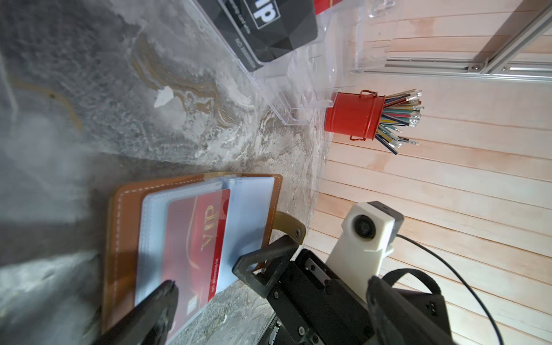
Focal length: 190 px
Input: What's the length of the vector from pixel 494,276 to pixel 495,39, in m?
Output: Roughly 0.606 m
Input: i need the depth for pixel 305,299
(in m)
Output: Roughly 0.190 m
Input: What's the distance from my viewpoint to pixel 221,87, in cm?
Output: Roughly 13.2 cm
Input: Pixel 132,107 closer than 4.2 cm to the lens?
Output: Nope
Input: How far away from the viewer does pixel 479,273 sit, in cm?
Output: Roughly 57.4 cm
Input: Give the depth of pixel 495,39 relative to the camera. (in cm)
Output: Roughly 49.2 cm
